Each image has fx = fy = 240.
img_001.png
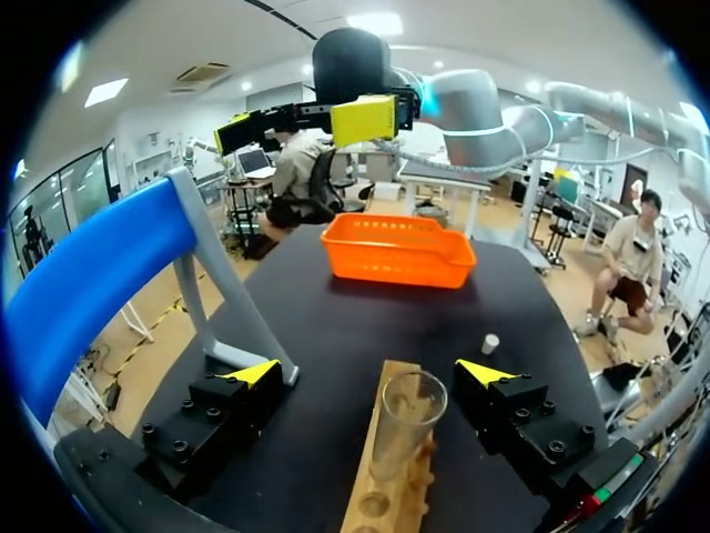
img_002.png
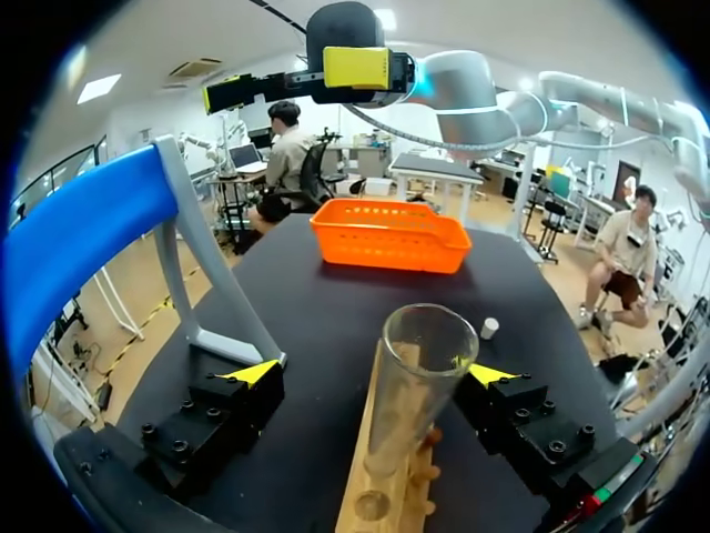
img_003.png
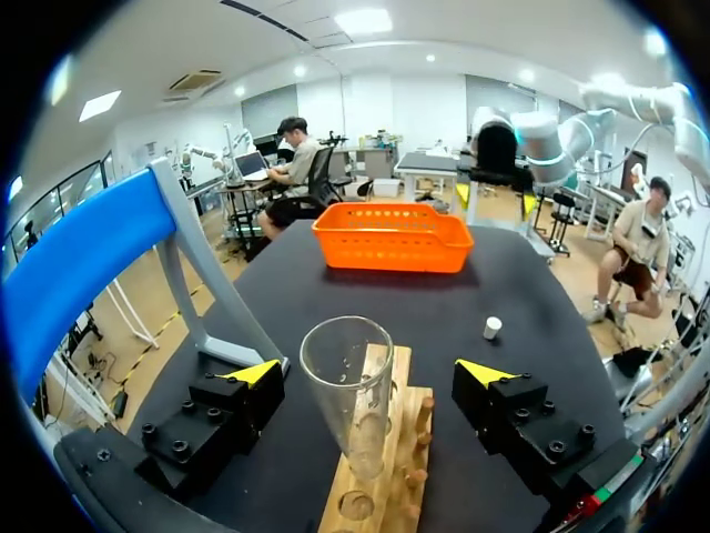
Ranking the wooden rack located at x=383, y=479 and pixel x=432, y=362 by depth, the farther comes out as pixel x=432, y=362.
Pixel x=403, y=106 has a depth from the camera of 3.85 m.
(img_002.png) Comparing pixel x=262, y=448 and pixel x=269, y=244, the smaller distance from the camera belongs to pixel x=262, y=448.
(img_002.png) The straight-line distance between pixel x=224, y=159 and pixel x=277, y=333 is 2.71 m.
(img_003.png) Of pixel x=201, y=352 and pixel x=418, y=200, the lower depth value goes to pixel x=201, y=352.
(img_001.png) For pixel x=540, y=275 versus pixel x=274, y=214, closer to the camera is pixel x=274, y=214.
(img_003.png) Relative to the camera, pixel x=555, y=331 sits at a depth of 0.28 m.
